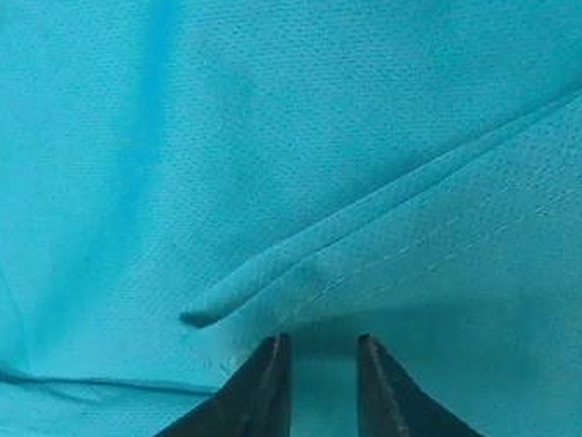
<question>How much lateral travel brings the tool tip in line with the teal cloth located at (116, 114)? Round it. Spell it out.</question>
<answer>Left two inches.</answer>
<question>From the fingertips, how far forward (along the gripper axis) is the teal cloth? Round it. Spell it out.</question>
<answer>Two inches.</answer>
